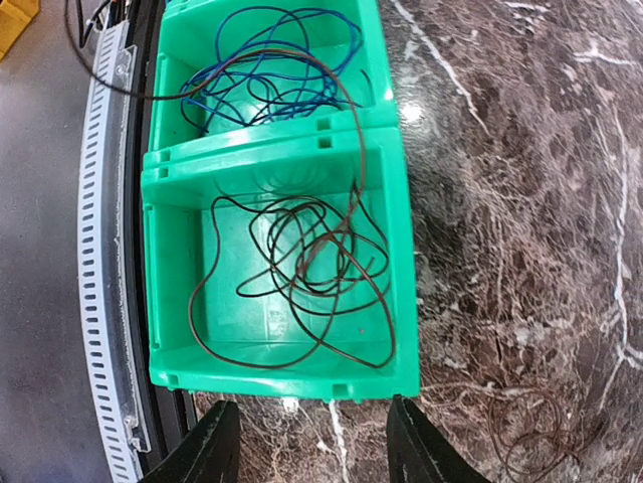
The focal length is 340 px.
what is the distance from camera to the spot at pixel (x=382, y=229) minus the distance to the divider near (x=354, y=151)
6.6 cm farther.
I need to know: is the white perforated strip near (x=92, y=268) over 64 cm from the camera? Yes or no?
no
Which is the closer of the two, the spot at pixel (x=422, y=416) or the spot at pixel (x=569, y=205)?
The spot at pixel (x=422, y=416), by the look of it.
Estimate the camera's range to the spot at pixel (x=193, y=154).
16.9 cm.
